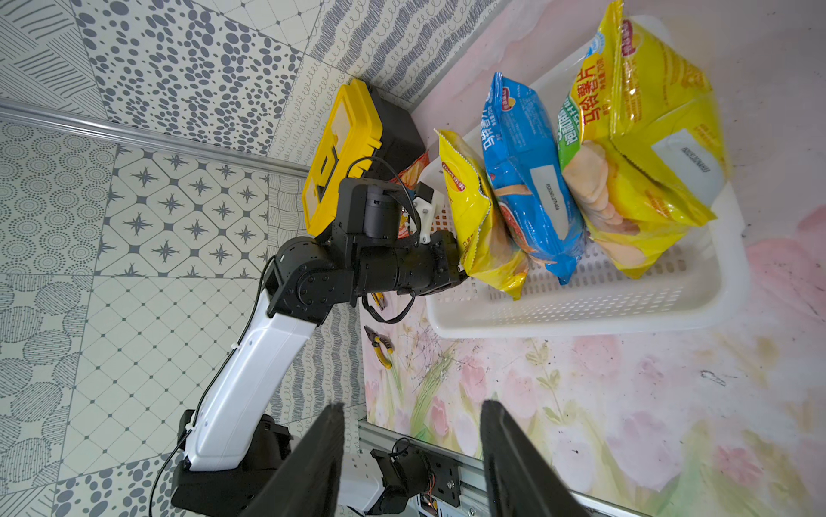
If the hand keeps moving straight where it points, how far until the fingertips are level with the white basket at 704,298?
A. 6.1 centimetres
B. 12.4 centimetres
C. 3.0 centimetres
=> B
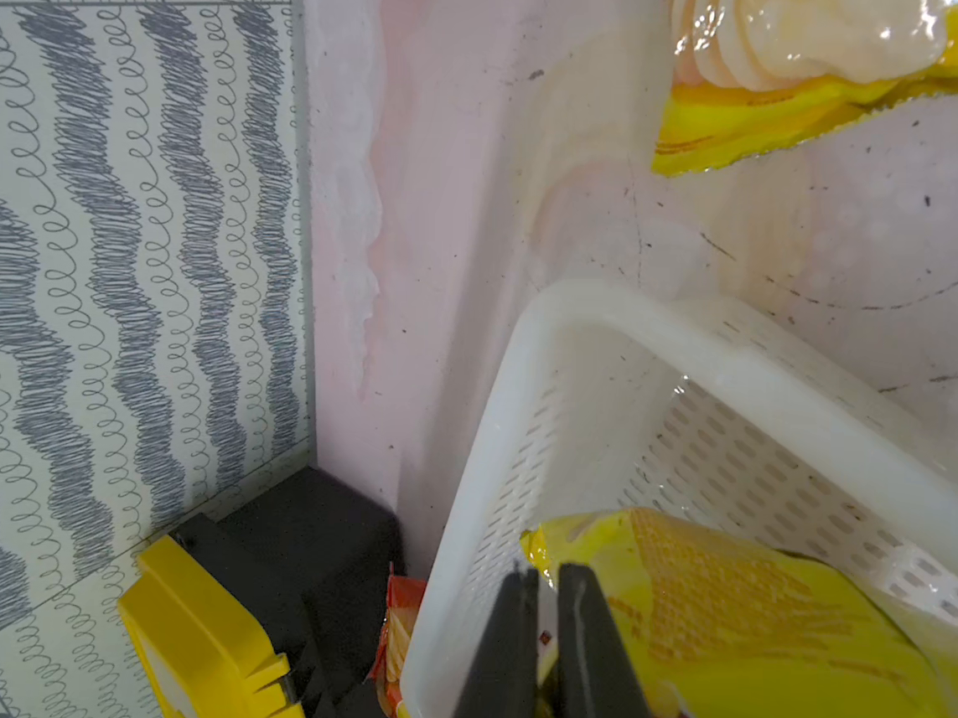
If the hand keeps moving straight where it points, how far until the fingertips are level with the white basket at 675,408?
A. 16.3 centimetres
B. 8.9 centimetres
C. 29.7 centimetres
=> A
